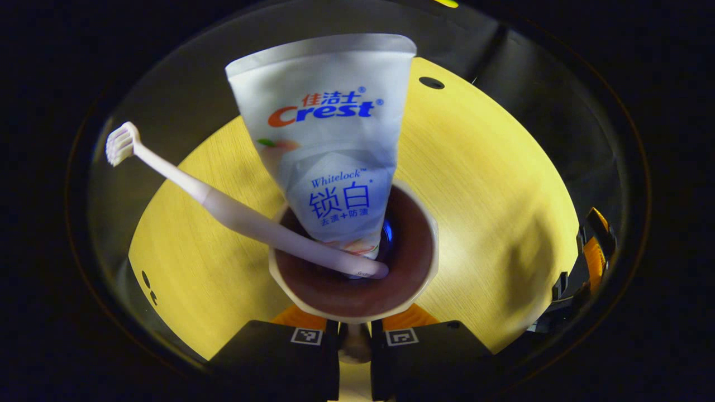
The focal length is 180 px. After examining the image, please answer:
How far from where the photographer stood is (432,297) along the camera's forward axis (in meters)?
0.164

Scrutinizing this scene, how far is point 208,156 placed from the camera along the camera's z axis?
191 millimetres

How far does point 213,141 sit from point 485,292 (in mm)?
466

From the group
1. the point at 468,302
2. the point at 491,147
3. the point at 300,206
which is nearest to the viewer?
the point at 300,206

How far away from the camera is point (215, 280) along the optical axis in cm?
15.8

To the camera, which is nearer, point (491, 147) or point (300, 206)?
point (300, 206)

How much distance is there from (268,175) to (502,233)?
314 millimetres

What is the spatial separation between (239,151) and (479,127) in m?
0.376

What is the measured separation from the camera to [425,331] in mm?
56

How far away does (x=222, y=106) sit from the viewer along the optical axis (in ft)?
0.533

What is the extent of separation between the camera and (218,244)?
0.169 metres

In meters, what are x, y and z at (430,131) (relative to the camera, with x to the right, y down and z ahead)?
(0.100, -0.113, 0.208)

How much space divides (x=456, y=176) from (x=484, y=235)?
3.64 inches

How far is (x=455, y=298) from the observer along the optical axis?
0.163 meters

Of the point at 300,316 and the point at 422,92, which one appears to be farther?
the point at 422,92

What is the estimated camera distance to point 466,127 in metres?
0.221

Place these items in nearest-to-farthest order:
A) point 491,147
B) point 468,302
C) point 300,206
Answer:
1. point 300,206
2. point 468,302
3. point 491,147

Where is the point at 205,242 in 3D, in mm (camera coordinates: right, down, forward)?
(-200, 55, 168)

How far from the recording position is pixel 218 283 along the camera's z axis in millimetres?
157

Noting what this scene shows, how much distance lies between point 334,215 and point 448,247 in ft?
0.527

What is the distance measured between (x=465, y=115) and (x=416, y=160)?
0.546 feet

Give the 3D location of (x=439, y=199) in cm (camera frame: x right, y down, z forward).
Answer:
(9.4, -0.7, 18.7)

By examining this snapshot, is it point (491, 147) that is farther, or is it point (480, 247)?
point (491, 147)
